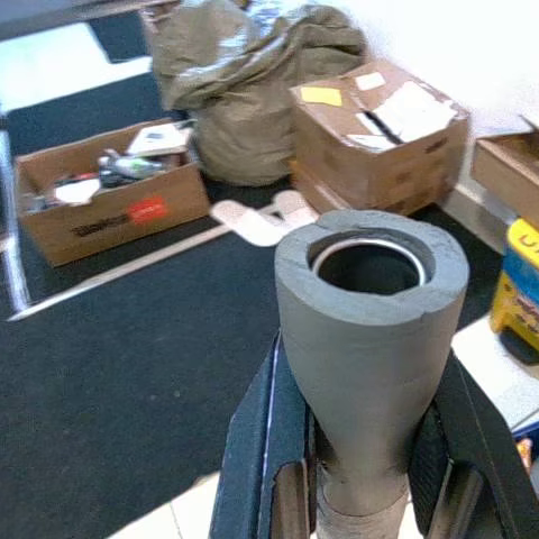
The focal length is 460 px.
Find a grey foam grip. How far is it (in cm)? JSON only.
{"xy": [367, 353], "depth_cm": 6.0}
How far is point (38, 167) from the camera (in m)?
1.268
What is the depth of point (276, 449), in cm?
6.6
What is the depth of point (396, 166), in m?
0.995
